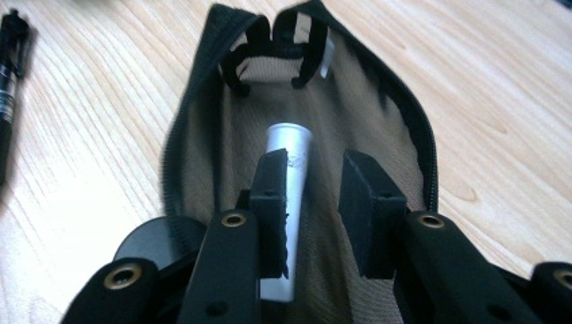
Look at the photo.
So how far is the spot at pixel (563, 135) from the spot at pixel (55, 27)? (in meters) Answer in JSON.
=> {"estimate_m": 0.377}
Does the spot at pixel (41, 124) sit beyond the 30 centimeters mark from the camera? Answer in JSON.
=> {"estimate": false}
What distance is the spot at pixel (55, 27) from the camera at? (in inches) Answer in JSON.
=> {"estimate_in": 8.2}
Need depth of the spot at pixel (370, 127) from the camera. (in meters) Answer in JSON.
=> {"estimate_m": 0.198}
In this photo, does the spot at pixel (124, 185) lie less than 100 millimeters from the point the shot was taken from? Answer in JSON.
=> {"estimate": false}
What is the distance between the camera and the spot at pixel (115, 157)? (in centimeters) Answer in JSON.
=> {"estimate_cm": 17.0}
